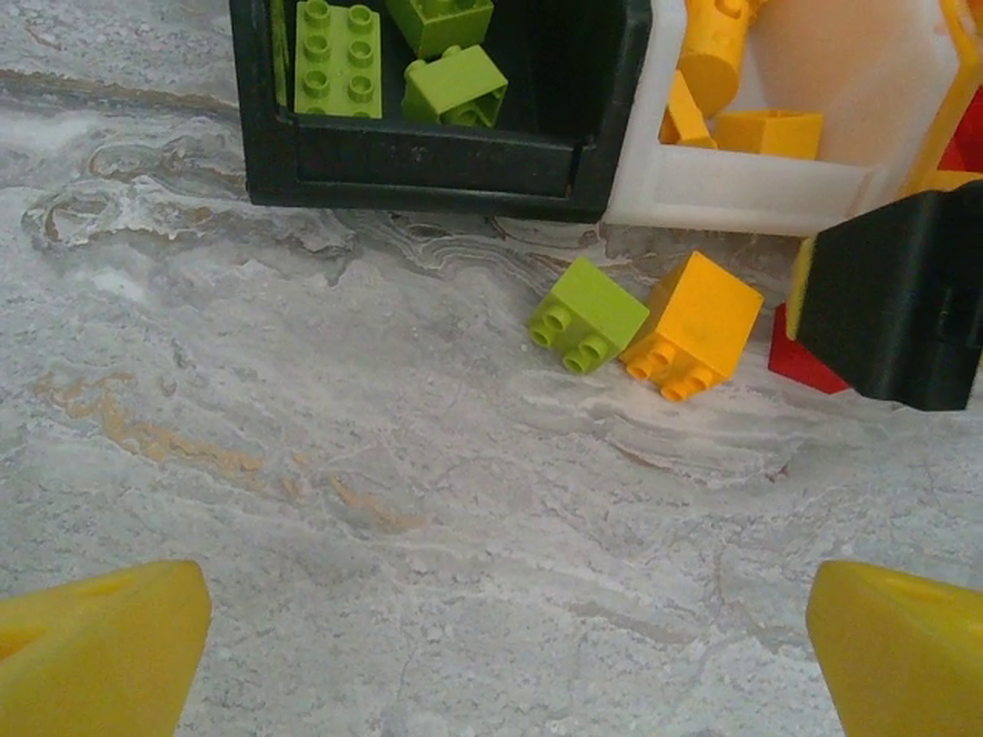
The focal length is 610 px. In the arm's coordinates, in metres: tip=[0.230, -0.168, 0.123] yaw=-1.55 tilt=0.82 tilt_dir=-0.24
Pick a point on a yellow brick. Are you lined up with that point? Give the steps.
Yellow brick: at (695, 326)
Where the gripper would land if lowered vertically: (417, 589)
Error right in the image ≈ 0.088 m
Error up in the image ≈ 0.086 m
Image right, in the arm's axes = (cos(yaw), sin(yaw)) = (cos(-1.55), sin(-1.55)) = (0.021, -1.000)
Image up, in the arm's axes = (-sin(yaw), cos(yaw)) = (1.000, 0.021)
Move = error right × image right + error up × image up = 0.088 × (0.021, -1.000) + 0.086 × (1.000, 0.021) = (0.088, -0.086) m
New position = tip + move = (0.230, -0.168) + (0.088, -0.086) = (0.318, -0.254) m
Distance to move = √(0.088² + (-0.086)²) = 0.123 m
Lined up (within 0.02 m)? 0.123 ≥ 0.02, so no
